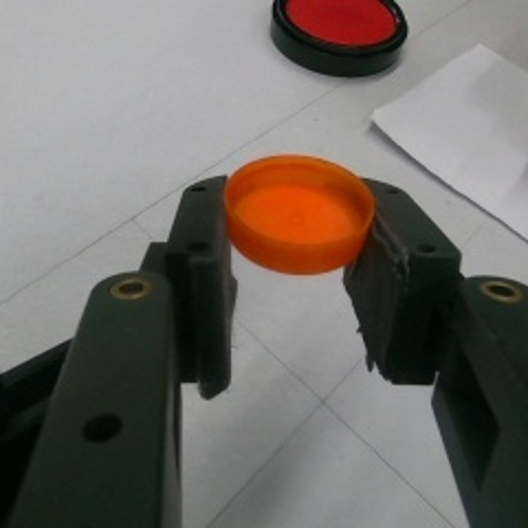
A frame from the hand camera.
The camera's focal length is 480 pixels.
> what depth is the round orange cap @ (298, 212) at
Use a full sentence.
The distance between the camera and the round orange cap @ (298, 212) comes out to 10.5 cm.
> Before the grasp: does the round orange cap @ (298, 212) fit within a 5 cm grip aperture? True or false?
true
